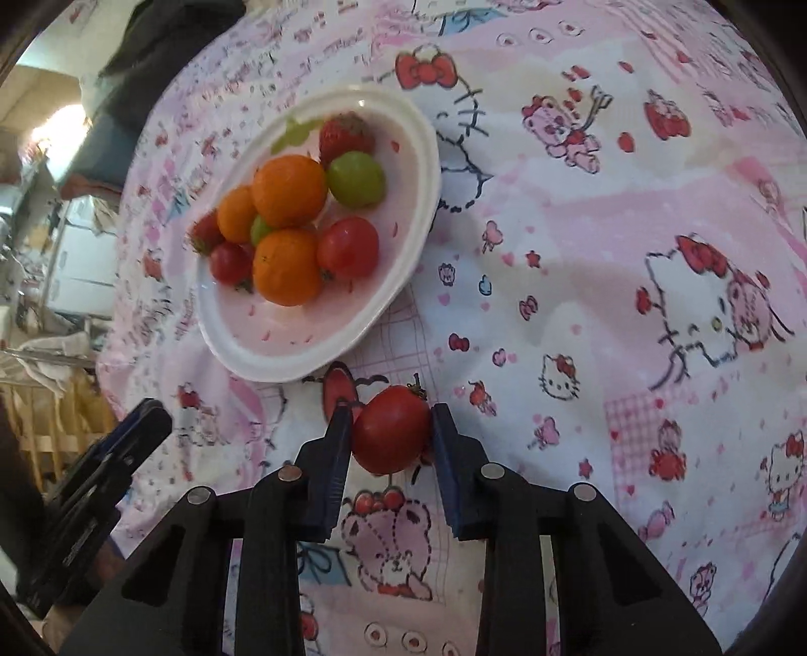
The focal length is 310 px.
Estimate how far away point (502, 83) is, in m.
0.117
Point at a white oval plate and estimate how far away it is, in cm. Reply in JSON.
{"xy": [423, 166], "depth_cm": 12.9}
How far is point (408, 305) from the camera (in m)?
0.143
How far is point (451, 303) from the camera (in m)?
0.134
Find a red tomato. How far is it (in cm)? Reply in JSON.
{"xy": [390, 436], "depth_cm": 11.1}
